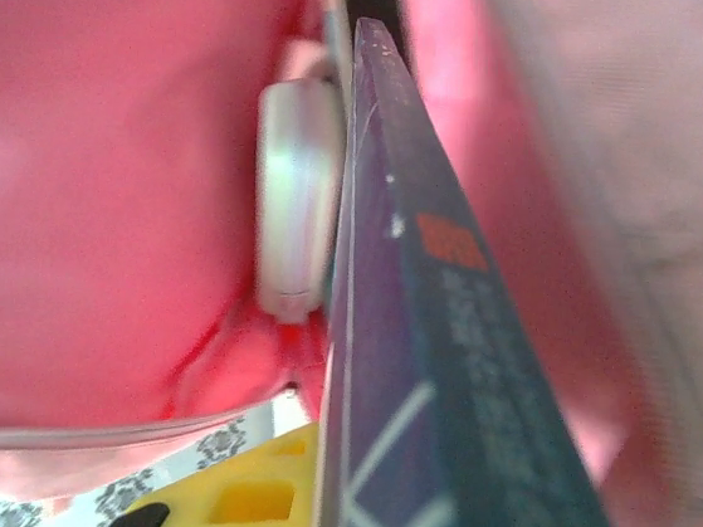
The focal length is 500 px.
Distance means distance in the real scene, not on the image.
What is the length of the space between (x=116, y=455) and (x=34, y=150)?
0.150m

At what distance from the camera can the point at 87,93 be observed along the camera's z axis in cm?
22.9

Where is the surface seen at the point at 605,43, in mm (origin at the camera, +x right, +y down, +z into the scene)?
(105, -91, 201)

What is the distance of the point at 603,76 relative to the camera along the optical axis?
7.94 inches

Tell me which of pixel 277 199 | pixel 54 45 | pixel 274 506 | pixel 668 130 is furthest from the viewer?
pixel 277 199

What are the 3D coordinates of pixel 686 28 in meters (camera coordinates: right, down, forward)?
(0.119, -0.083, 0.172)

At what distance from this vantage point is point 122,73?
24.2 cm

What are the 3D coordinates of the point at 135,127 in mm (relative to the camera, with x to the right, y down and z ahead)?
(-112, -70, 257)

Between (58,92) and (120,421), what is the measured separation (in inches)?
6.60

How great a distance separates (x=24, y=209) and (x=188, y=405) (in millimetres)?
148

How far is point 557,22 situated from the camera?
0.219m

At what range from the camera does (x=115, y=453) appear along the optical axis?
0.807ft

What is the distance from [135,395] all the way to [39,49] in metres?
0.182

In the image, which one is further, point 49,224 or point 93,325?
point 93,325

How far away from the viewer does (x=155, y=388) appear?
0.295 metres

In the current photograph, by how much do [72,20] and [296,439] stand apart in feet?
0.705

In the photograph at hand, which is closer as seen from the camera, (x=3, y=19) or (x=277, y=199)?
(x=3, y=19)

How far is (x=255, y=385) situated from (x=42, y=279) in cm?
15.8

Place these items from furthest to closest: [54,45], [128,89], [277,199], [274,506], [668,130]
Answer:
[277,199] → [128,89] → [54,45] → [668,130] → [274,506]

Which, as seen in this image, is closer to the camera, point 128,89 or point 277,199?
point 128,89

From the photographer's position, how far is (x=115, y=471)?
0.247 meters

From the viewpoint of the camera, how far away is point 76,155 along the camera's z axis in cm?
23.0

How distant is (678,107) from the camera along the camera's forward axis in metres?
0.174
